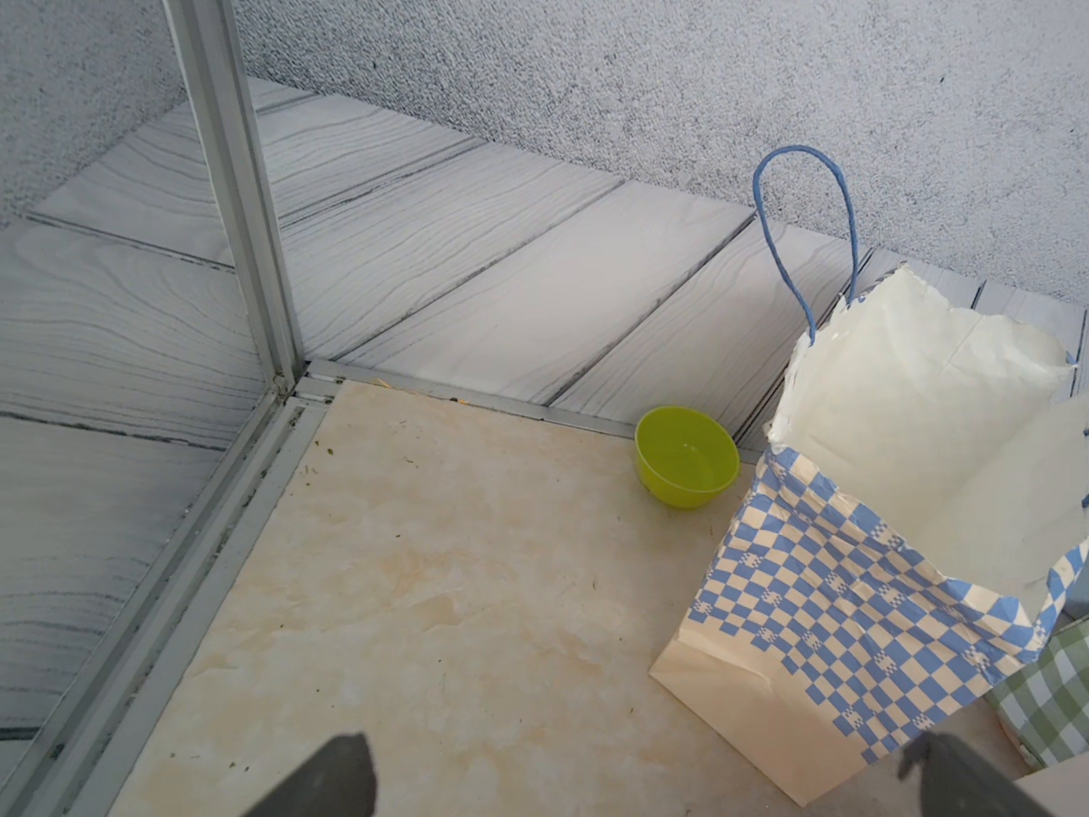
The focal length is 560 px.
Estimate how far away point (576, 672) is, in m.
0.440
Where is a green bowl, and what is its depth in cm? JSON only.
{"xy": [685, 458], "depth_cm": 59.8}
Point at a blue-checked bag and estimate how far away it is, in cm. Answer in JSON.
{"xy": [846, 598], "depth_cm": 30.7}
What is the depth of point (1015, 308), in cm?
55.8
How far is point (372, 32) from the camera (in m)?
0.389
